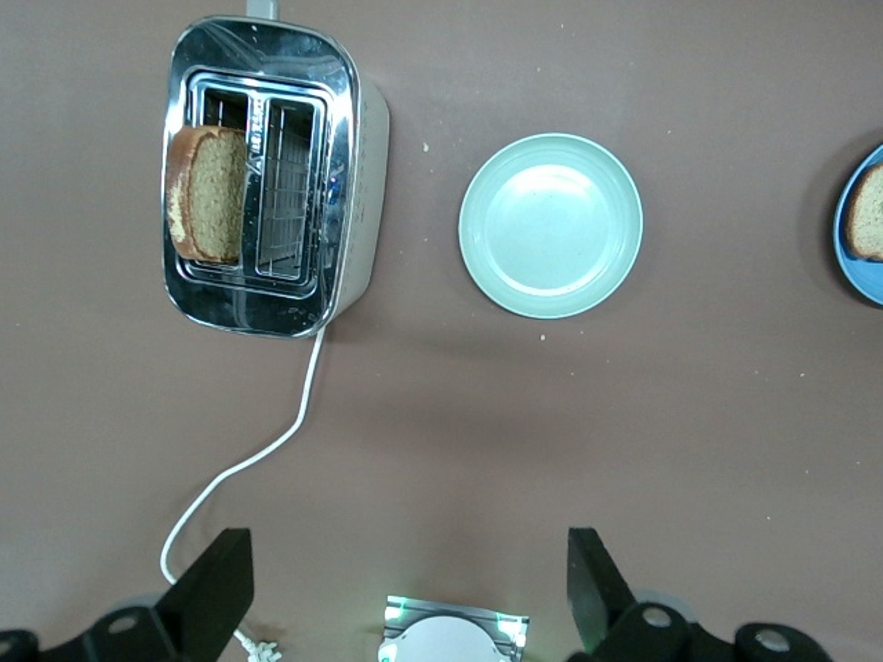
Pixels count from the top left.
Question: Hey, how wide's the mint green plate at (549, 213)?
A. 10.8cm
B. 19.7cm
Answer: B

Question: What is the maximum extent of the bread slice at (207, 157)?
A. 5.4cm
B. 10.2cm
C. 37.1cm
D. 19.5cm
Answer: B

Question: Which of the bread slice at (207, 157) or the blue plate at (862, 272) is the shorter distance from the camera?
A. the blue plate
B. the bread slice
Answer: B

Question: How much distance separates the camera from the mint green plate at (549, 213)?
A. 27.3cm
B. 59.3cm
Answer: B

